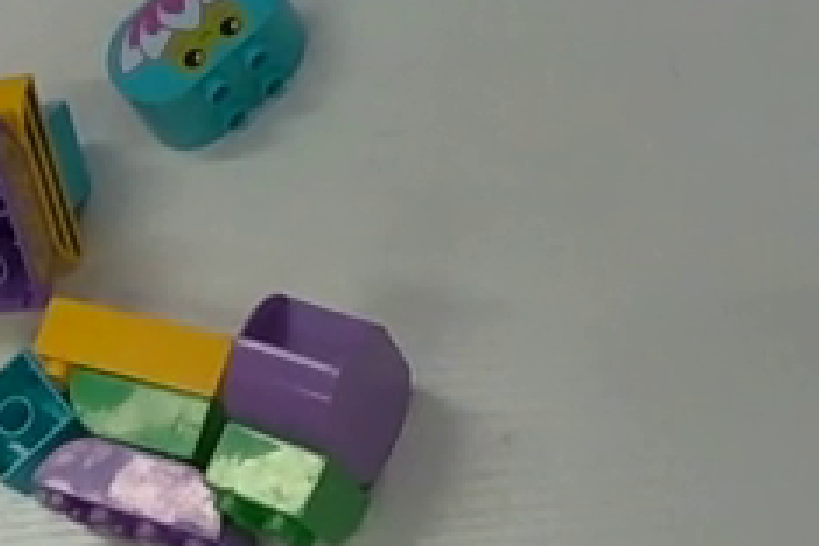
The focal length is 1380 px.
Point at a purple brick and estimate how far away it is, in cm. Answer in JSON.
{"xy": [316, 372], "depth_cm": 35.6}
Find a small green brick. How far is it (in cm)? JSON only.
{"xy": [285, 491], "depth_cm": 36.6}
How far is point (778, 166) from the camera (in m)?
0.394
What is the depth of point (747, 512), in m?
0.370
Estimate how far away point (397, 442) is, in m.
0.408
